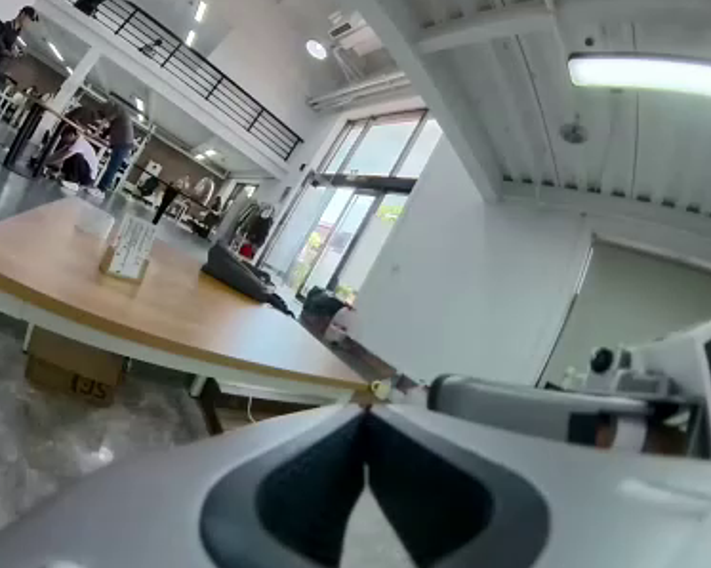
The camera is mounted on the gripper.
1. Tell me the distance from the camera to the holder seen at (126, 246).
(A) 0.1 m
(B) 0.2 m
(C) 0.3 m
(D) 0.6 m
D
2. Tell me the distance from the camera to the spot at (589, 298).
(A) 3.6 m
(B) 2.2 m
B
3. Tell me the distance from the camera to the spot at (225, 63).
(A) 6.9 m
(B) 10.5 m
(C) 16.1 m
(D) 4.5 m
D
4. Tell me the distance from the camera to the spot at (180, 75).
(A) 2.8 m
(B) 4.2 m
B
